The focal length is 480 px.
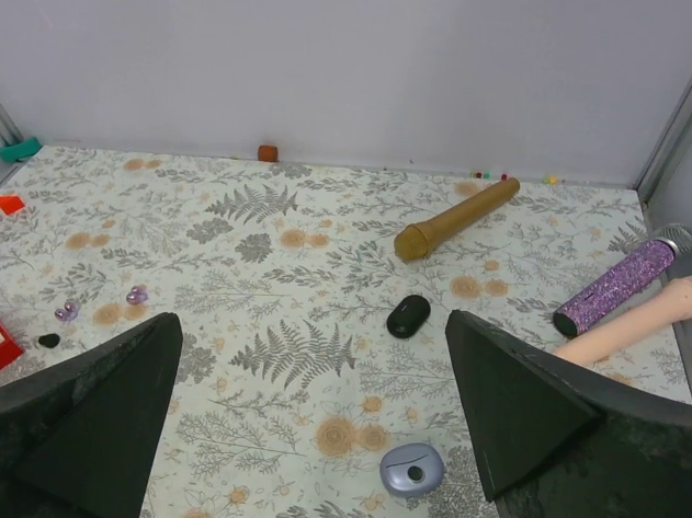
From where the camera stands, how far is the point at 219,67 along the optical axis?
0.758m

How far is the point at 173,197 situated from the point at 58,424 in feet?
2.566

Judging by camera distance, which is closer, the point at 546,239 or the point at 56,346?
the point at 56,346

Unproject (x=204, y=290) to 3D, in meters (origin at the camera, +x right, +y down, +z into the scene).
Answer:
(-0.202, 0.045, 0.664)

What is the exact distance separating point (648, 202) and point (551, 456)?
2.635 ft

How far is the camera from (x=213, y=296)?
65.7 cm

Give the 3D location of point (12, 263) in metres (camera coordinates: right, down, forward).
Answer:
(-0.534, 0.007, 0.720)

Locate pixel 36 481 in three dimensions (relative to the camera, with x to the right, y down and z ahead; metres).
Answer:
(-0.049, 0.035, 0.071)

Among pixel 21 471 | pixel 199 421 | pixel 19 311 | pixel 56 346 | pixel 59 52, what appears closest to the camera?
pixel 21 471

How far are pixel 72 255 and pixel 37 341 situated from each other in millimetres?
160

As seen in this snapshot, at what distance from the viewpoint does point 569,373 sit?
95mm

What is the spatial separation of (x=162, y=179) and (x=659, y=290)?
30.89 inches

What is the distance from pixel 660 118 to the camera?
0.697 m

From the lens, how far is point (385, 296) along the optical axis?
64.4cm

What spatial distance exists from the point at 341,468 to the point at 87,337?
1.265 ft

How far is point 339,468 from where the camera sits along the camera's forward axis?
0.496 metres

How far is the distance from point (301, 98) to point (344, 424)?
1.696 ft

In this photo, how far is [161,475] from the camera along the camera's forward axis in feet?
1.632

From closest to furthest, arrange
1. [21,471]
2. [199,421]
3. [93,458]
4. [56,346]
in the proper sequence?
1. [21,471]
2. [93,458]
3. [199,421]
4. [56,346]

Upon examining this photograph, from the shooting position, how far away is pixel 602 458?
0.232ft

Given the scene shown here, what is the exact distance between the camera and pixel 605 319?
1.973ft

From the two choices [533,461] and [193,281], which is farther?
[193,281]
